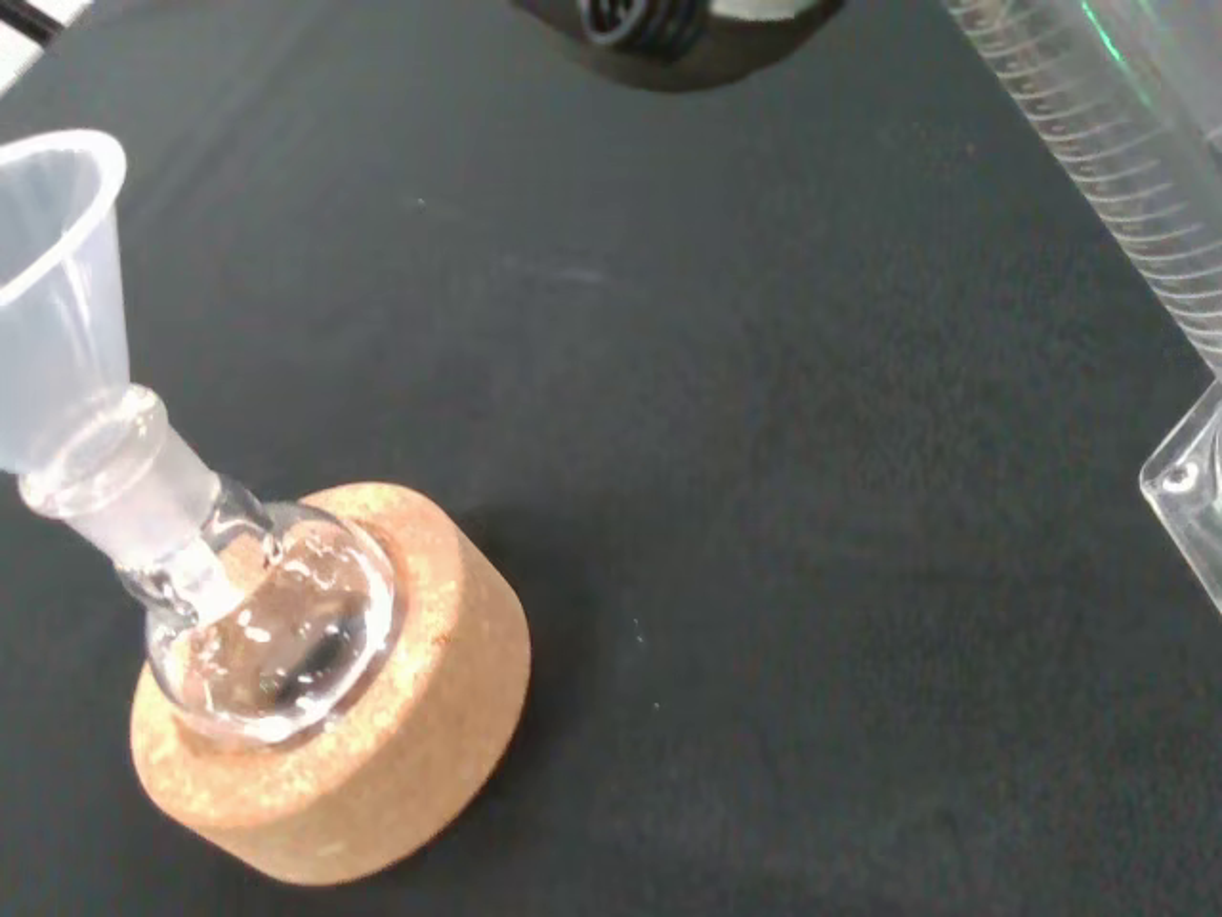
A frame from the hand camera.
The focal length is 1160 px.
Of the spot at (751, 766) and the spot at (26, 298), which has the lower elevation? the spot at (751, 766)
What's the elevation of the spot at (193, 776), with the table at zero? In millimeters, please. 32 millimetres
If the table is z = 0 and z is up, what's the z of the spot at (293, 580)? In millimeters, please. 47 millimetres
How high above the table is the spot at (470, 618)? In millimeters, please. 26 millimetres
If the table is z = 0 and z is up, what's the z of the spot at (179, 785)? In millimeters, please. 31 millimetres
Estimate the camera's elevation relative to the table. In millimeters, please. 190 millimetres
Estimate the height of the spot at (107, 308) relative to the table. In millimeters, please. 113 millimetres
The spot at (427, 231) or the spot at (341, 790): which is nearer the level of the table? the spot at (427, 231)
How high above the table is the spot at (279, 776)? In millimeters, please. 31 millimetres
